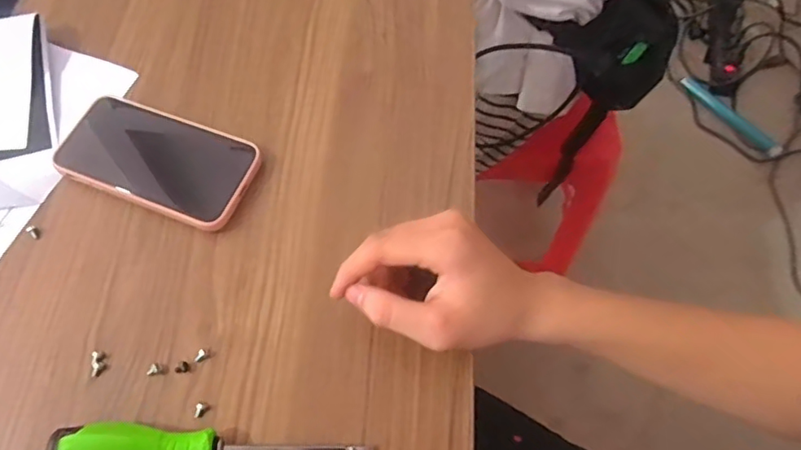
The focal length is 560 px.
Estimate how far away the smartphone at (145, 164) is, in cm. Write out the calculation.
Opposite edges: (75, 127), (244, 193)
Actual size parallel to the image plane ~ 14.0 cm
Size in pixels = sqrt((244 - 75)**2 + (193 - 127)**2) = 181 px
Distance = focal length * actual size / size in pixels = 560 * 14.0 / 181 = 43.3 cm
